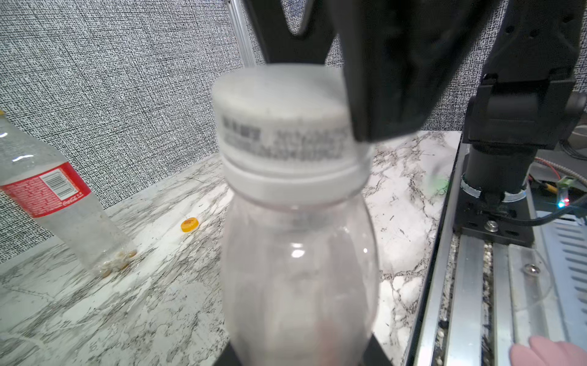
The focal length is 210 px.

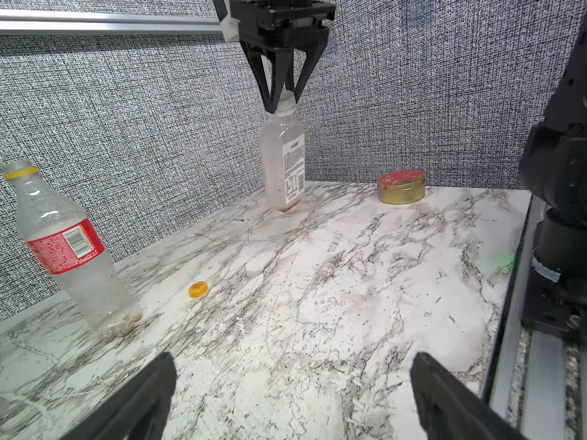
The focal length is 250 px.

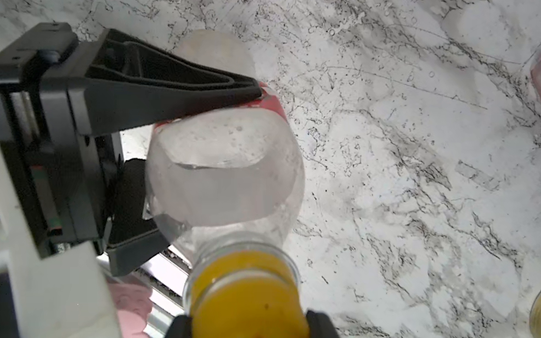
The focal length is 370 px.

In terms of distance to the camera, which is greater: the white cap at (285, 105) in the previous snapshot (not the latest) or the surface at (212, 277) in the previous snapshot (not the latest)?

the surface at (212, 277) in the previous snapshot (not the latest)

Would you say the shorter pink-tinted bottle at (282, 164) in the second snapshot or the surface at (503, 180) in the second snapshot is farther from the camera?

the surface at (503, 180) in the second snapshot

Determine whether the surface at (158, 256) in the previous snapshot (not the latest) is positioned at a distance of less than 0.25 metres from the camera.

no

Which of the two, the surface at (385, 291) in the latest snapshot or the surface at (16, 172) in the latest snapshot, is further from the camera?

the surface at (385, 291) in the latest snapshot

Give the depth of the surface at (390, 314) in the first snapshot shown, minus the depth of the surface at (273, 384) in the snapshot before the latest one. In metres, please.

-0.043 metres

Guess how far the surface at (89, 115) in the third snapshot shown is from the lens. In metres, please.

0.128 metres

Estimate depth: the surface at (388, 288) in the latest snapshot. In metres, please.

0.416 metres

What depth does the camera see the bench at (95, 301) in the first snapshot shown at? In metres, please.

0.280 metres

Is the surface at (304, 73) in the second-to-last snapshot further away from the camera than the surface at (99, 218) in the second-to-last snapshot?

no

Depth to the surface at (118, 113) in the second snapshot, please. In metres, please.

0.595 metres

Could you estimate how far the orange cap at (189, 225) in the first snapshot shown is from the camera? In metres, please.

0.378 metres

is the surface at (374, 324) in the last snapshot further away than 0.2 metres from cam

yes

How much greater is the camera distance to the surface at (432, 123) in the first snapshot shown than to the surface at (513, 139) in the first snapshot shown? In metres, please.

0.331 metres

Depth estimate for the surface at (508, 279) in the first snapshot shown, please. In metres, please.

0.204 metres

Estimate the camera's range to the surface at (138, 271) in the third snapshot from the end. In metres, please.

0.311 metres

